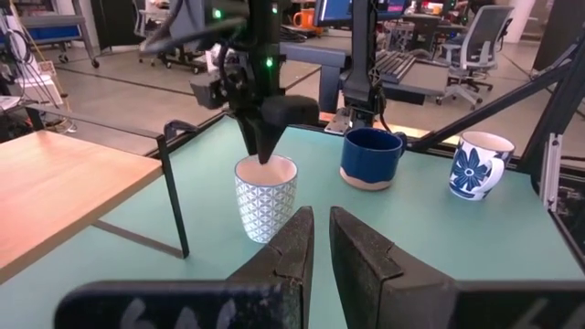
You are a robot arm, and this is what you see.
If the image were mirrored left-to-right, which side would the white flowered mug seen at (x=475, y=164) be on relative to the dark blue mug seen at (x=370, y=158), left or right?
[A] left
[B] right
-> A
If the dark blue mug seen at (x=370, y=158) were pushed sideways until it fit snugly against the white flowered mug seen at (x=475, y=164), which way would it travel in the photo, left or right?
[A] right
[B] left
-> A
